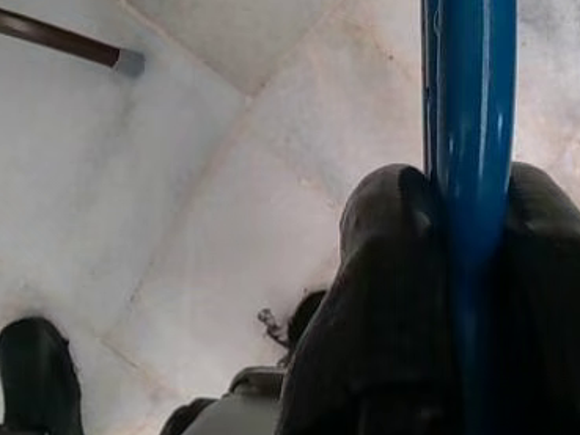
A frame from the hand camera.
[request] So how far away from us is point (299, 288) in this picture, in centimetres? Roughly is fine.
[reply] Depth: 63 centimetres.
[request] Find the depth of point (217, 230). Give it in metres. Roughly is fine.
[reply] Somewhere near 0.64 metres.
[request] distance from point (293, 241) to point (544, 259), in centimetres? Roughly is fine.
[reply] ~57 centimetres
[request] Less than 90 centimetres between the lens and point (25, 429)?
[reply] yes
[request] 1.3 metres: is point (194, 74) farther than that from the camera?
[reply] no
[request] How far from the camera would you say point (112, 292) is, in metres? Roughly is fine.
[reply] Close to 0.66 metres.
